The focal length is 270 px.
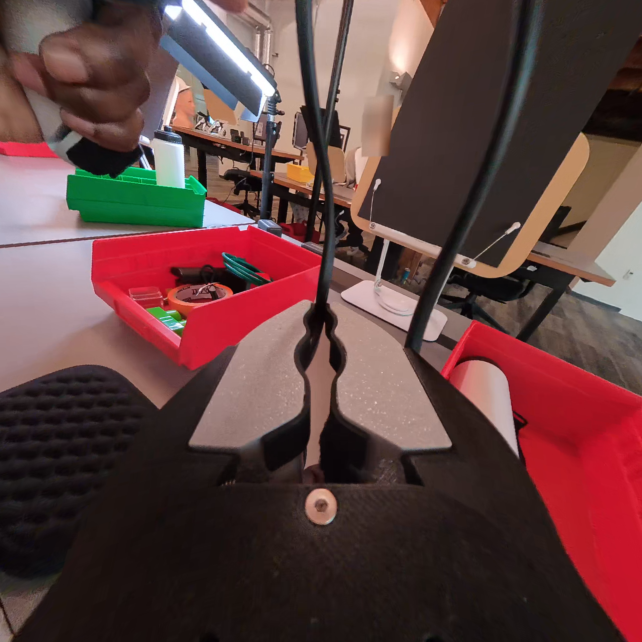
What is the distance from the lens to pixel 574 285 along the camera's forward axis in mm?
3676

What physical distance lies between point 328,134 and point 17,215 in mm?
1400

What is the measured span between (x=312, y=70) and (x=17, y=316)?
1.608ft

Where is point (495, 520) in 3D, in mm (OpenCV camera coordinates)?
(33, 38, 52)

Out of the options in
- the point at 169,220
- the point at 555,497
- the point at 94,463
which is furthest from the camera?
the point at 169,220

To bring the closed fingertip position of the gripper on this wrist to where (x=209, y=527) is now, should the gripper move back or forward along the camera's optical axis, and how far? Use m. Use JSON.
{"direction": "back", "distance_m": 0.098}

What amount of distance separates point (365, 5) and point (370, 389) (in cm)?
591.2

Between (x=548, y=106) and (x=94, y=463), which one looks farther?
(x=548, y=106)

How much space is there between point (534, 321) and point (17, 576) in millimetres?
2276

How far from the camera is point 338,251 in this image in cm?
301.7

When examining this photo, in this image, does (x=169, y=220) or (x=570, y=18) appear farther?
(x=169, y=220)

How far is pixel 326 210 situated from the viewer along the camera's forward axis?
11.9 centimetres

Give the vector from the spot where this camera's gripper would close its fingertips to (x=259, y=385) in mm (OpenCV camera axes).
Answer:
(-18, 27, -64)

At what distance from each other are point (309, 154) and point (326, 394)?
2094 millimetres

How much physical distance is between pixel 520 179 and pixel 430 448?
1.751 ft

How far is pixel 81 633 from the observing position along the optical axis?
0.037 metres

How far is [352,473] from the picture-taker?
24.7cm

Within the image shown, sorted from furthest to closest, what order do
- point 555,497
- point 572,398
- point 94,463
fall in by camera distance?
1. point 572,398
2. point 555,497
3. point 94,463

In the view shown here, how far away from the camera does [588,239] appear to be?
12.689 ft

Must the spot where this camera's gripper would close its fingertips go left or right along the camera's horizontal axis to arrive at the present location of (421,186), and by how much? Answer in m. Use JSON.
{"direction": "right", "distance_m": 0.188}

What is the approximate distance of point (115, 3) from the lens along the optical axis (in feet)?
0.406

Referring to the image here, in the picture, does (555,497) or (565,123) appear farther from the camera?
(565,123)

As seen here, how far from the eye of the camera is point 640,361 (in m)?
2.354

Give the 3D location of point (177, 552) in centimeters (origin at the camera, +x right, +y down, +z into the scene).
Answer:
(-2.3, 3.8, 4.4)

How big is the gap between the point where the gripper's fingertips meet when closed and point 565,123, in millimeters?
524

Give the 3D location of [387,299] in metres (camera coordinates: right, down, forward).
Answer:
(0.157, -0.052, 0.634)

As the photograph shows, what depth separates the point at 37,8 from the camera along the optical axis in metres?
0.114
